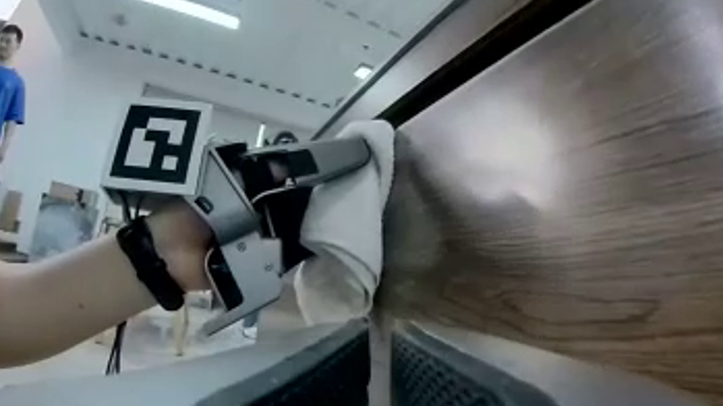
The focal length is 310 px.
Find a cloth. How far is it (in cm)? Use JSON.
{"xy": [342, 222], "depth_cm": 23.8}
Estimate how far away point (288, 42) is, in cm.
343.6
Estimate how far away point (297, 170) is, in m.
0.217
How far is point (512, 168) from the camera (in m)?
0.163
